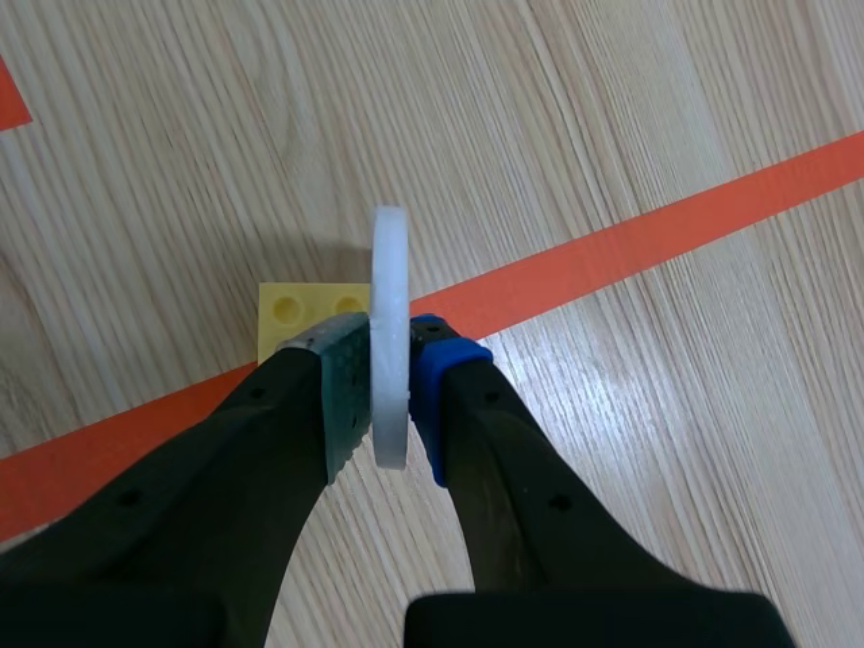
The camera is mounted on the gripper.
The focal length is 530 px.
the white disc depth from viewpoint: 92 millimeters
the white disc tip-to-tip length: 48 millimeters
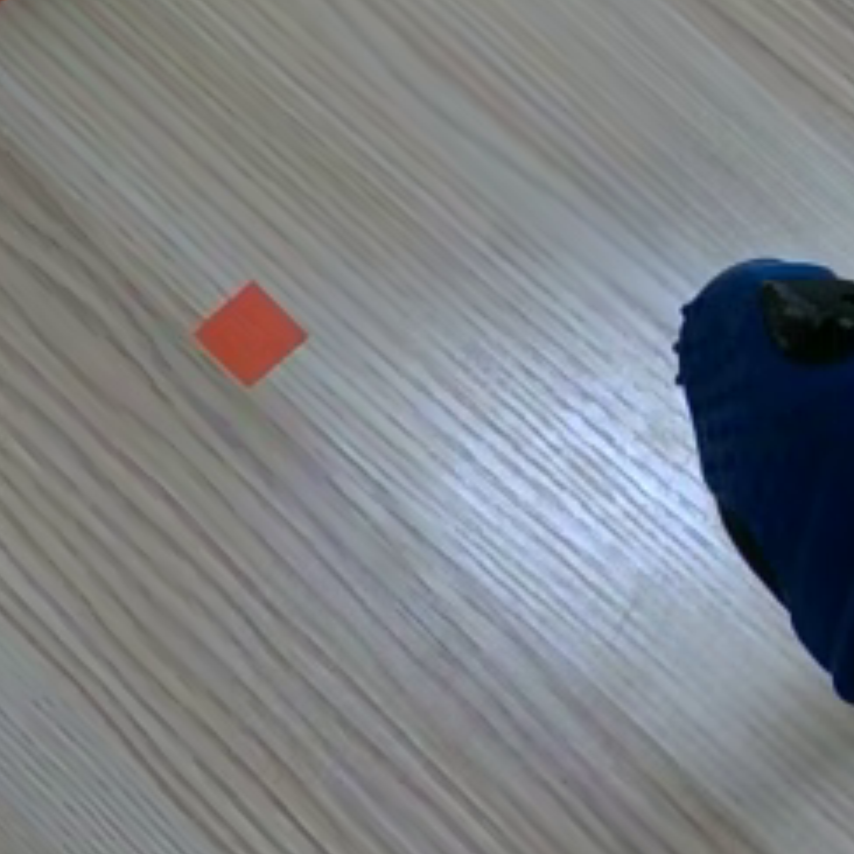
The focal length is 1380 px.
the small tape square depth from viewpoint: 329 millimeters
